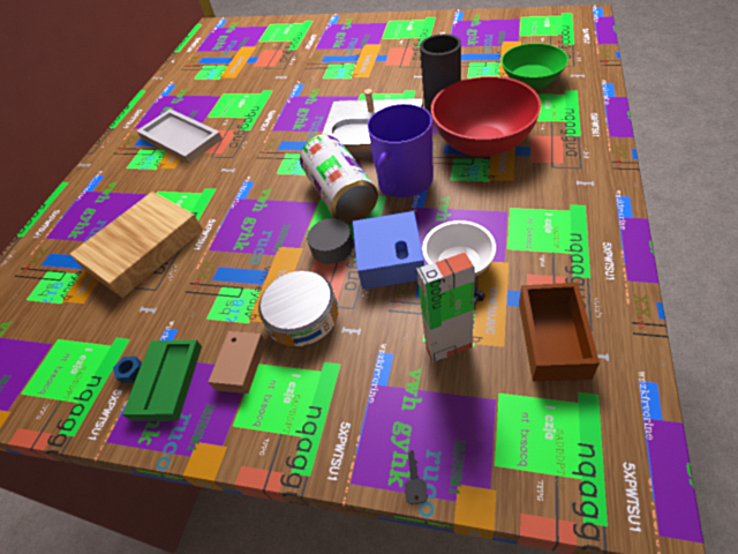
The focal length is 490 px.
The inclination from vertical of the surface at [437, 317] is 0°.
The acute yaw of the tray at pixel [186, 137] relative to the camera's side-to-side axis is 39°.
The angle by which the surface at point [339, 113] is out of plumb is 89°.
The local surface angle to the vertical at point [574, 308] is 5°.
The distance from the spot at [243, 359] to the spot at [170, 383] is 3 inches.
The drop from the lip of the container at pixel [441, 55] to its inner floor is 4 inches.
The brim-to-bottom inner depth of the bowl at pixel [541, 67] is 1 inch.
